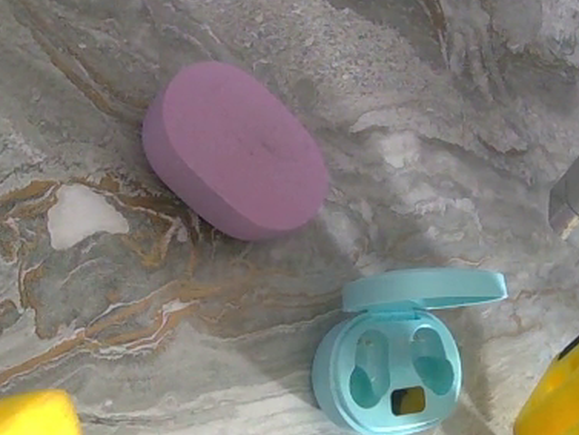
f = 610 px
Is the closed pink oval case at (234, 148) beyond a 200 mm straight-line reach from the fingertips of the gripper?
no
If you use the closed pink oval case at (234, 148) as a reference, is the open pale teal charging case at (398, 360) on the left or the right in the photo?
right
On screen, must the closed pink oval case at (234, 148) move down or up to reach the open pale teal charging case at (398, 360)?
down
Does 200 mm of forward motion overshoot the open pale teal charging case at (398, 360), in terms of where the gripper's fingertips end up?
yes
